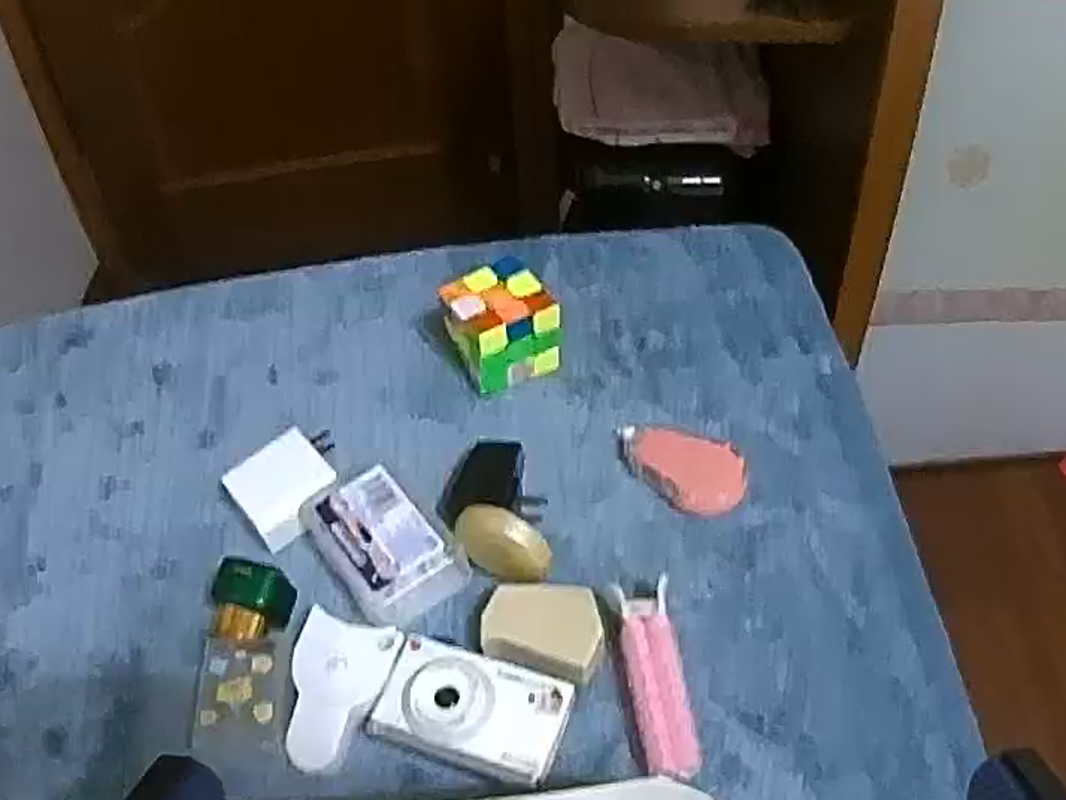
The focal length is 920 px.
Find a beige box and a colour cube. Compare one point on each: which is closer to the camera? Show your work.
Beige box: at (544, 624), depth ≈ 44.8 cm
Colour cube: at (502, 324), depth ≈ 52.5 cm
Comparison: 44.8 < 52.5
Closer to the camera: beige box
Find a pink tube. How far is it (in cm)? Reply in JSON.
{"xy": [656, 688], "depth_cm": 43.1}
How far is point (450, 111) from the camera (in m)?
1.449
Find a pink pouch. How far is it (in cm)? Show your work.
Pixel: (692, 470)
Edges: (619, 454), (746, 488)
Size in the image = √((746 - 619)² + (488 - 454)²) = 131 px
Physical size ≈ 7.4 cm
Depth = focal length × physical size / size in the image = 920 × 7.4 / 131 = 52.0 cm
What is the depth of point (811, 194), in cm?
103.9
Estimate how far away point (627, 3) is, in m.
0.822
